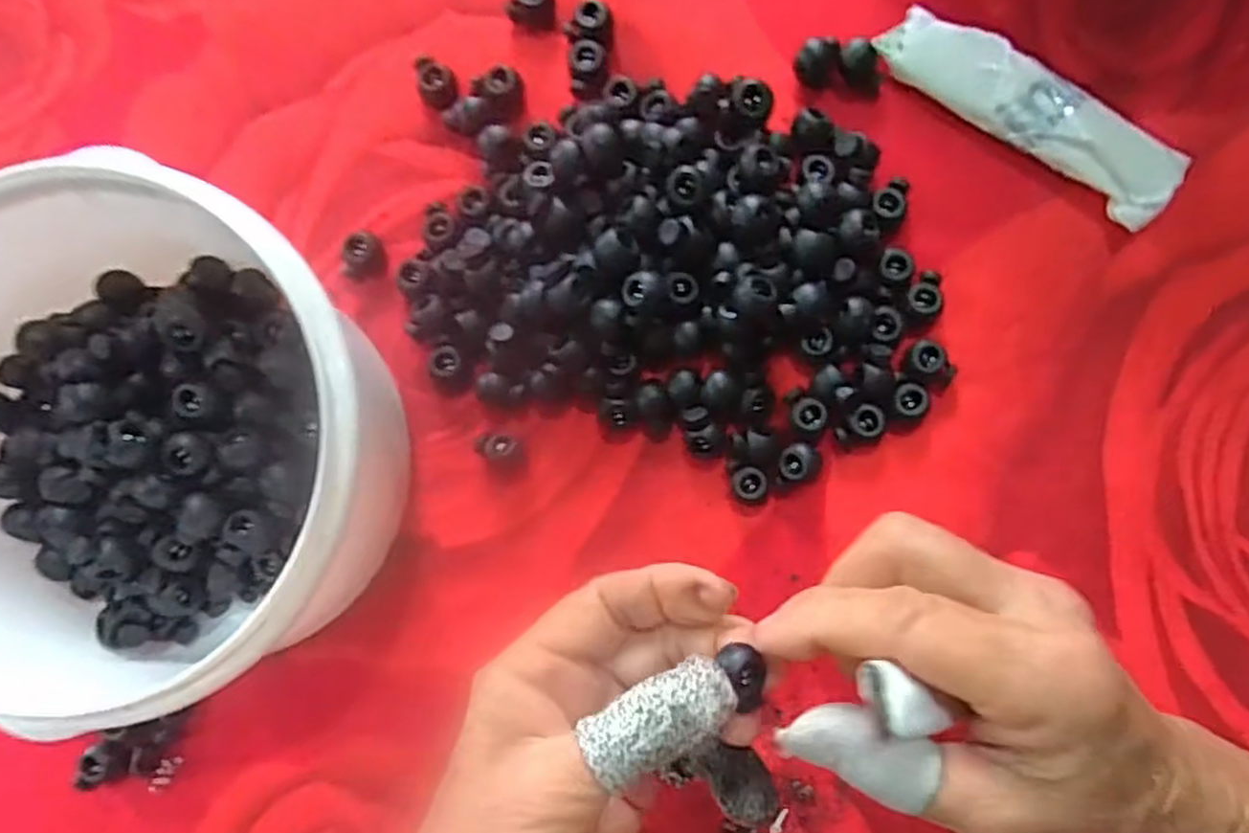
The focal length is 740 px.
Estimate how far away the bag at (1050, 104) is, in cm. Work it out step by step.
Endpoints: (897, 23), (1171, 201)
Real span ~ 11.9 cm
Apparent span = sqrt((1171 - 897)**2 + (201 - 23)**2) = 327 px
Depth = focal length * real span / apparent span = 740 * 11.9 / 327 = 26.9 cm
